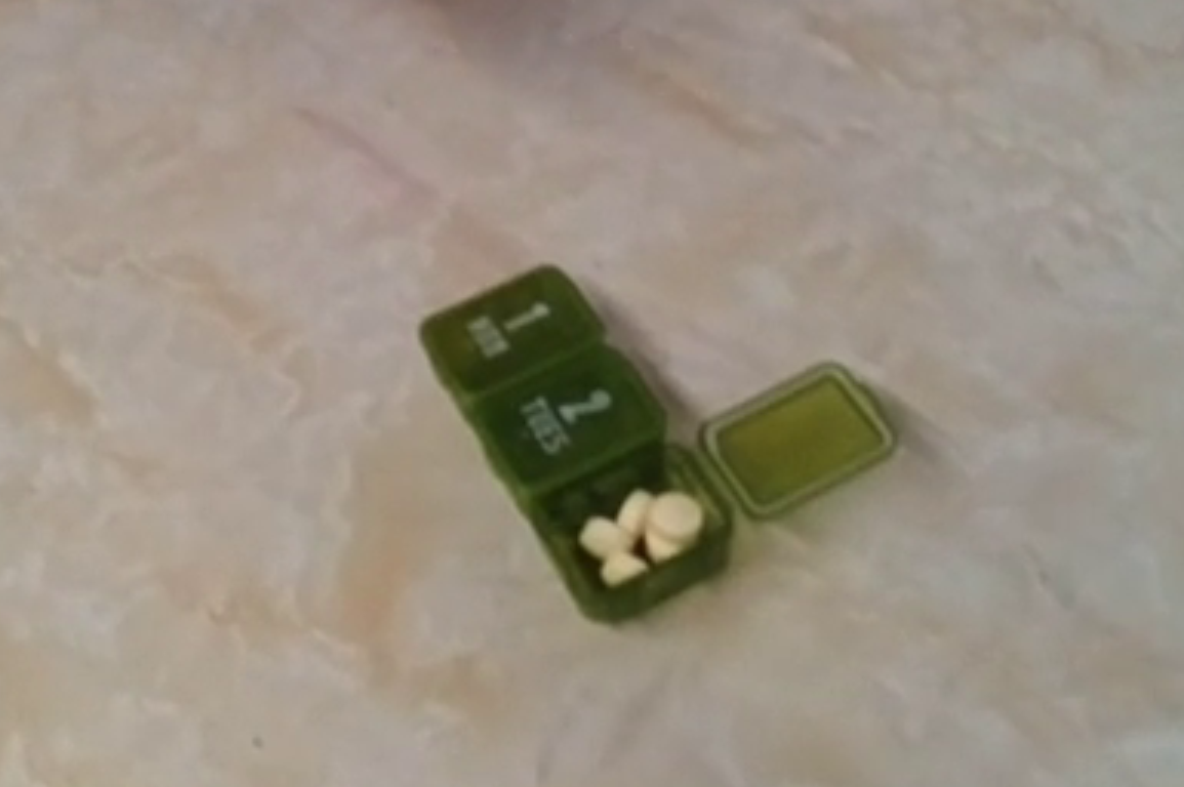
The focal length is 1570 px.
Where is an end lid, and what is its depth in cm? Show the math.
Pixel: (791, 441)
Endpoints: (722, 478), (879, 400)
Apparent span = sqrt((879 - 722)^2 + (478 - 400)^2) = 175 px
Real span: about 4.1 cm
Distance from the camera = focal length * real span / apparent span = 1570 * 4.1 / 175 = 36.8 cm
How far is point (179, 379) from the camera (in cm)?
41.4
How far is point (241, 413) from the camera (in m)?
0.403
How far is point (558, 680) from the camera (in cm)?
34.2
